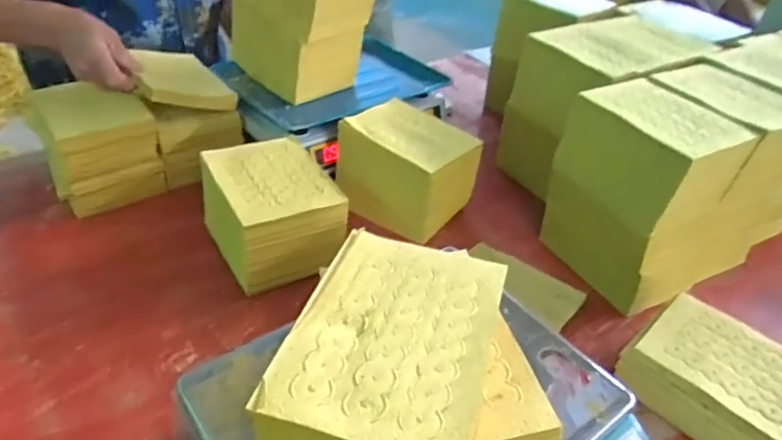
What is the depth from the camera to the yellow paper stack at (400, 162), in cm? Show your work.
Edge pixels: (338, 128), (471, 193)
True size across the view: about 20.7 cm
Size in pixels = sqrt((471 - 338)^2 + (193 - 128)^2) = 148 px
Focal length: about 560 px
Depth = focal length * true size / size in pixels = 560 * 20.7 / 148 = 78.3 cm
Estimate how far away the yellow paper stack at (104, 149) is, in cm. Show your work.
Edge pixels: (77, 82), (114, 208)
True size across the view: about 18.0 cm
Size in pixels = sqrt((114 - 77)^2 + (208 - 82)^2) = 131 px
Depth = focal length * true size / size in pixels = 560 * 18.0 / 131 = 76.9 cm
